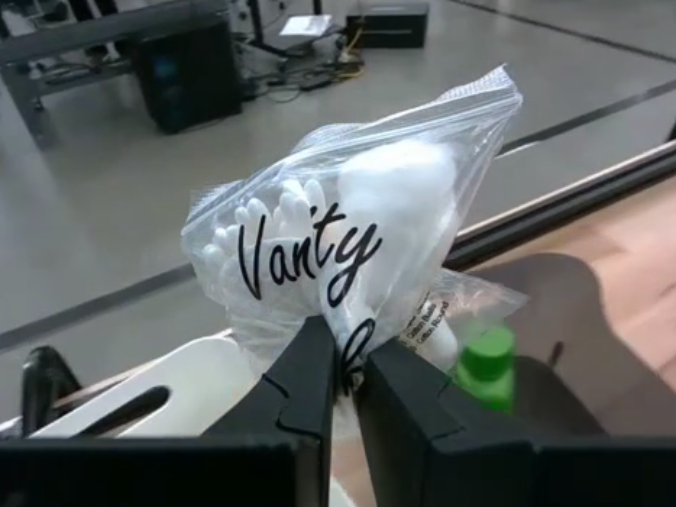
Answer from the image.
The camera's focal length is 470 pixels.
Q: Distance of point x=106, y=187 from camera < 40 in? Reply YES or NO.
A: NO.
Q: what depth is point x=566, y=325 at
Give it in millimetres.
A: 288 mm or so.
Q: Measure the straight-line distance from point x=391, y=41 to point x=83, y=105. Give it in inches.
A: The distance is about 78.9 in.
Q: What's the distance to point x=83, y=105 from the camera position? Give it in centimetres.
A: I'd say 280.8 cm.
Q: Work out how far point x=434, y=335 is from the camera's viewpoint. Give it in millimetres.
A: The camera is 112 mm from point x=434, y=335.
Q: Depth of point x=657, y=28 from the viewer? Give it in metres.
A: 3.000 m from the camera.
